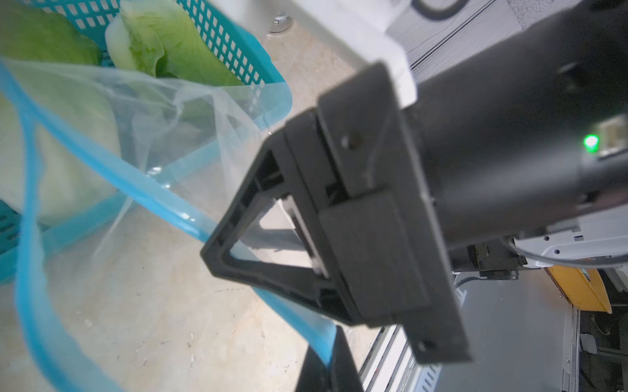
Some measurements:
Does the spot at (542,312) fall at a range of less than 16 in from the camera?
no
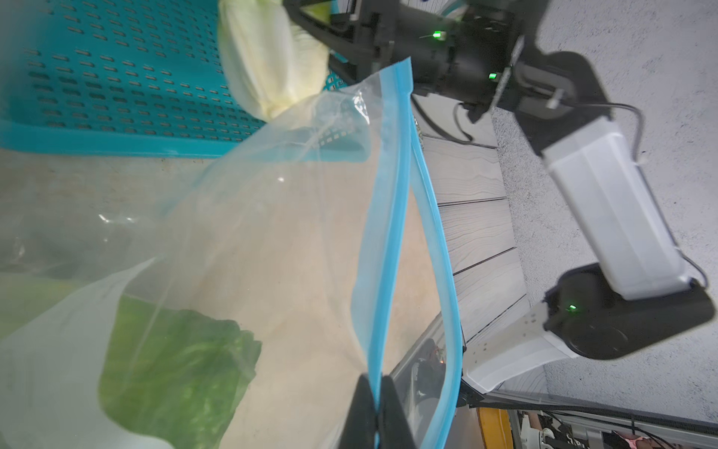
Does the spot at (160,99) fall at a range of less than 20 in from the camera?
yes
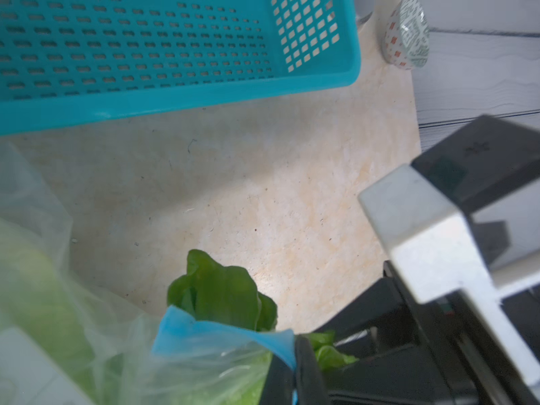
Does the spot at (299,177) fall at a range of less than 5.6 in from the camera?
no
